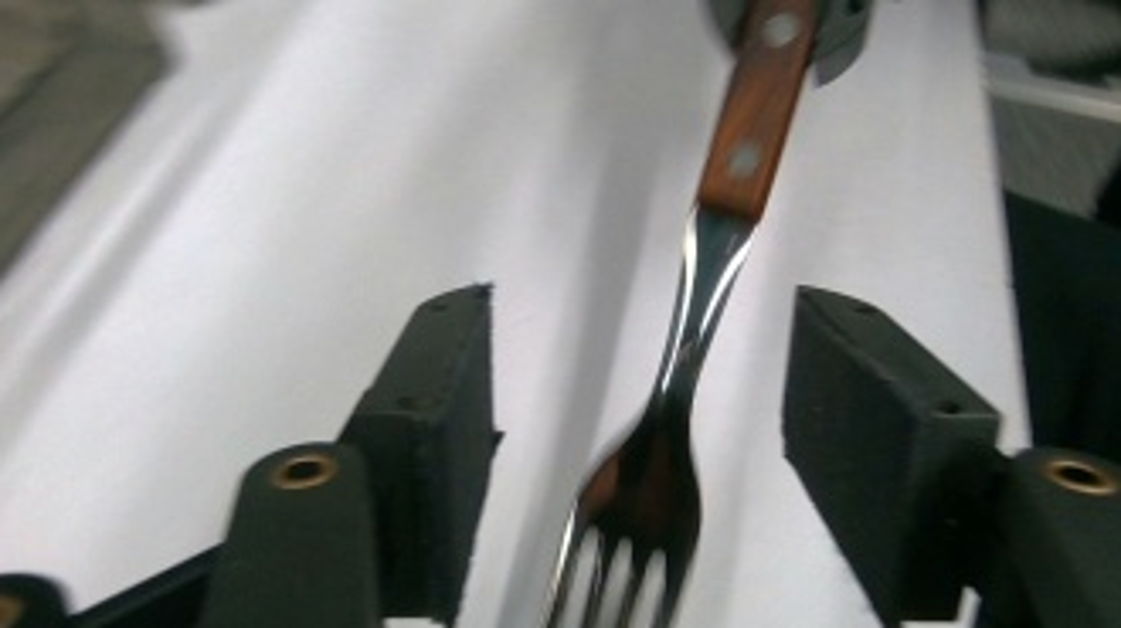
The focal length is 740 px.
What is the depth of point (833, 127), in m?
0.236
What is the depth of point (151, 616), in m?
0.062
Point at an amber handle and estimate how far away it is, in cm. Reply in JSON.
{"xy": [779, 25], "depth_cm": 13.6}
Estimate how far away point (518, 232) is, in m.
0.207
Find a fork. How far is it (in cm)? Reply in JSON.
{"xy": [640, 504], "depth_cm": 13.6}
